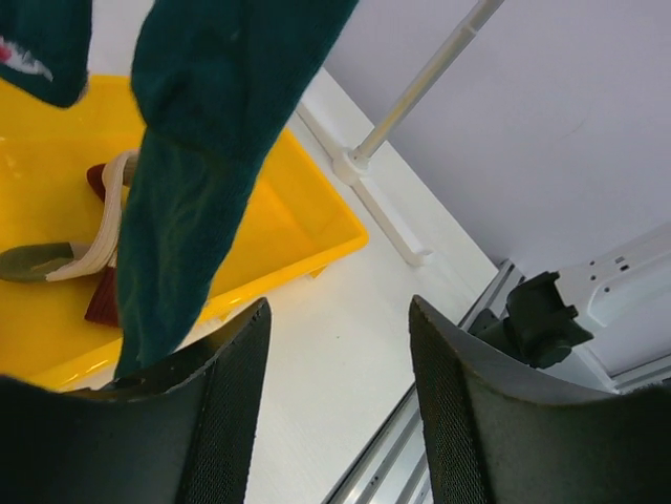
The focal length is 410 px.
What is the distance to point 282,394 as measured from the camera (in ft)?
1.189

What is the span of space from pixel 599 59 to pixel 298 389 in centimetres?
65.6

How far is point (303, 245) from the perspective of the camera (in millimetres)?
487

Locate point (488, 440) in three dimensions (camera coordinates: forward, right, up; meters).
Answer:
(0.065, 0.024, -0.030)

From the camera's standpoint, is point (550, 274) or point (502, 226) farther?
point (502, 226)

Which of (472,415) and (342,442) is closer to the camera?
(472,415)

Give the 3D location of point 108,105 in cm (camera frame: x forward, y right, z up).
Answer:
(38.4, -22.0, 14.0)

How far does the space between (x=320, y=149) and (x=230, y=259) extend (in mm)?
287

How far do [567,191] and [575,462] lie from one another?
76.5cm

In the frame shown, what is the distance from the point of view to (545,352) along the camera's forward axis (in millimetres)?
445

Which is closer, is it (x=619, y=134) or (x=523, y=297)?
(x=523, y=297)

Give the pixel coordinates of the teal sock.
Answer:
[200,158]

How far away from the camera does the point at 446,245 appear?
695 millimetres

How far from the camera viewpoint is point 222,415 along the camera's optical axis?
0.289 ft

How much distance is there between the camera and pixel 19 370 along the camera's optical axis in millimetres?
261

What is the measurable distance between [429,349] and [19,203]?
355 mm

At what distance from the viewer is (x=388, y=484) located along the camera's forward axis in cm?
37.2

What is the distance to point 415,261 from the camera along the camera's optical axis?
588mm
